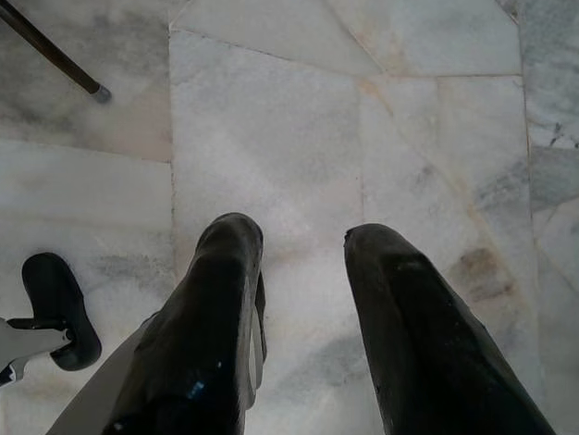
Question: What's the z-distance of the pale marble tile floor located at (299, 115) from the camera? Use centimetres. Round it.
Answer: 61 cm

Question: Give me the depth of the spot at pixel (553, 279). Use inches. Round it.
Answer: 26 in

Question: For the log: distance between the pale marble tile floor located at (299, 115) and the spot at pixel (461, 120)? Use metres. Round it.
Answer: 0.29 m

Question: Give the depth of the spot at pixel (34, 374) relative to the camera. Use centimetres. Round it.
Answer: 58 cm

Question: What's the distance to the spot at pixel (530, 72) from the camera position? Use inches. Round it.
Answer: 26 in

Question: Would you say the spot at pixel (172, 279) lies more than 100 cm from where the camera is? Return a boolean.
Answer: false

